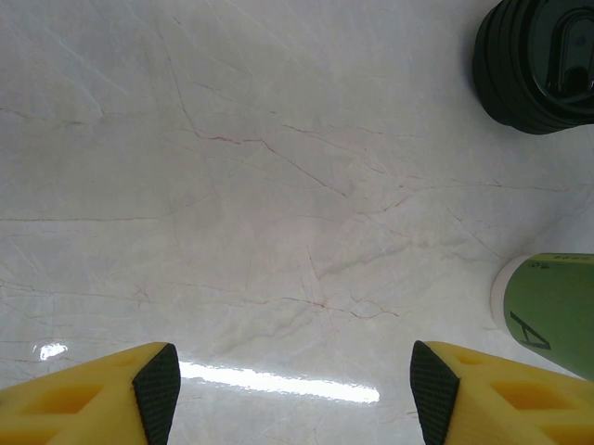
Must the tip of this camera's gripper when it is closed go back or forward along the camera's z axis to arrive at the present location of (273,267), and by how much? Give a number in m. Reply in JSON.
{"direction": "forward", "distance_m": 0.116}

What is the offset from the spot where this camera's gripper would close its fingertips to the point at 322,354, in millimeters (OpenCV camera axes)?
(18, 44, 126)

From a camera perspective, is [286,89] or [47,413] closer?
[47,413]

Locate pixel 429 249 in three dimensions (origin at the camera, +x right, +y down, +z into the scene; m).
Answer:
(0.089, 0.017, 0.235)

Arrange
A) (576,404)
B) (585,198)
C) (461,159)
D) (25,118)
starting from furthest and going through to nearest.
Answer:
(585,198) → (461,159) → (25,118) → (576,404)

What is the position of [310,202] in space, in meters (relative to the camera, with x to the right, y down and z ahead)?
(0.011, -0.012, 0.214)

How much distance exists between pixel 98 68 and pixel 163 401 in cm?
17.0

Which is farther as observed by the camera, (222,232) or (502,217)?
(502,217)

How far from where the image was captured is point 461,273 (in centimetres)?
24.2

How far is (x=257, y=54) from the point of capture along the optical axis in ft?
0.666

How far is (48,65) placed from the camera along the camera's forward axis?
0.177 meters

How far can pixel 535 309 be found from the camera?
0.693ft

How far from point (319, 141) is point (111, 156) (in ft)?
0.371

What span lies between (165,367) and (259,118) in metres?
0.152

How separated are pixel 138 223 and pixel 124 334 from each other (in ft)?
0.191

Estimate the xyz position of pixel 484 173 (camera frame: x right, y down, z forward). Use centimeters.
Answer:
(13.1, -3.4, 24.5)

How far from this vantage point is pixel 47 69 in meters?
0.177

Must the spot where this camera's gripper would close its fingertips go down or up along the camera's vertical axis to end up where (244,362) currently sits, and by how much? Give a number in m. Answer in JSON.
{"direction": "down", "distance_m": 0.043}

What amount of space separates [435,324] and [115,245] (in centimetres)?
20.0

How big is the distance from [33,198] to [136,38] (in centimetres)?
9.6

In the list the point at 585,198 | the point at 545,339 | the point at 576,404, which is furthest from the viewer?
the point at 585,198

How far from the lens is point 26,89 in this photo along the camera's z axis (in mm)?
175

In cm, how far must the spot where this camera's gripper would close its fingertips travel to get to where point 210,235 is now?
11.9

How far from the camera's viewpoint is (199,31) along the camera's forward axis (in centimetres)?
19.4

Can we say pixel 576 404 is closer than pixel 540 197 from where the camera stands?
Yes

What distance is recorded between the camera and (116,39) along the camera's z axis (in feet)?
0.604

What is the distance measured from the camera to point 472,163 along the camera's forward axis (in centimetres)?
24.2
